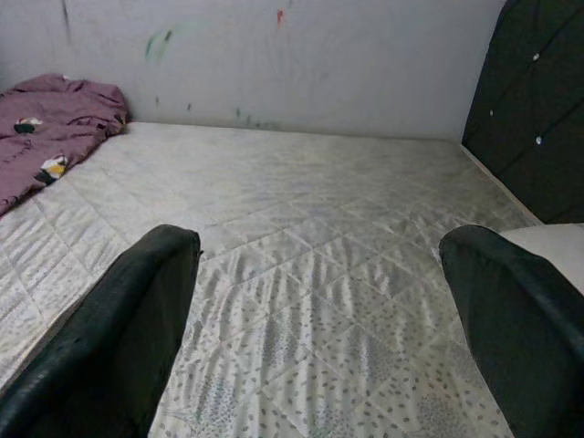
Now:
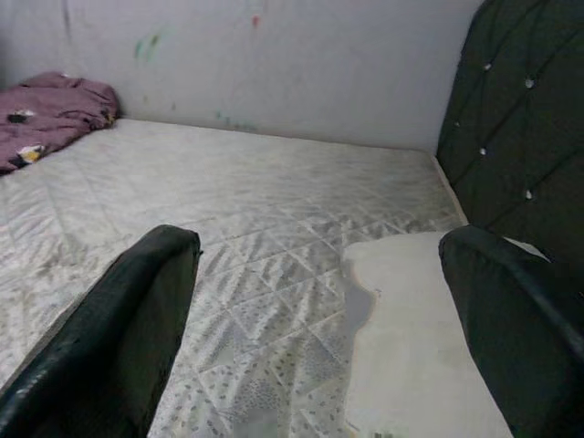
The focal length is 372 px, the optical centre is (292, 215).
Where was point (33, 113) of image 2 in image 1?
[39, 121]
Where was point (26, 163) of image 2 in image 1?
[54, 179]
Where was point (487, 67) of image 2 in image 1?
[535, 57]
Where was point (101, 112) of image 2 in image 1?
[115, 117]
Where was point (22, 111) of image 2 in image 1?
[27, 120]
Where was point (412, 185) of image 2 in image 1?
[458, 177]
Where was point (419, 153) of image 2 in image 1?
[446, 143]
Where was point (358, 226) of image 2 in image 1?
[431, 222]
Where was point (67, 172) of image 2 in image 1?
[103, 185]
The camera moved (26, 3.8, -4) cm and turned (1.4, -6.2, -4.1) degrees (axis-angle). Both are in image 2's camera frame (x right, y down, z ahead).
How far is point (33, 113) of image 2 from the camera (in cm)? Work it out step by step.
Same point in image 1: (39, 121)
Lens distortion: small
Without the rotation = (39, 121) rotated by (-1.4, 6.2, 4.1) degrees = (102, 121)
Disparity in x = 102 − 33 = 69 px
Pixels from centre = 102 − 292 = -190 px
Depth = (focal length × move right − pixels from centre × move ahead) / disparity = (372 × 26 − (-190) × (-4)) / 69 = (9672 − 760) / 69 = 8912 / 69 = 129.2 cm
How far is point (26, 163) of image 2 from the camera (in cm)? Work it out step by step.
Same point in image 1: (54, 179)
Lens distortion: small
Without the rotation = (54, 179) rotated by (-1.4, 6.2, 4.1) degrees = (110, 176)
Disparity in x = 110 − 26 = 84 px
Pixels from centre = 110 − 292 = -182 px
Depth = (focal length × move right − pixels from centre × move ahead) / disparity = (372 × 26 − (-182) × (-4)) / 84 = (9672 − 728) / 84 = 8944 / 84 = 106.5 cm
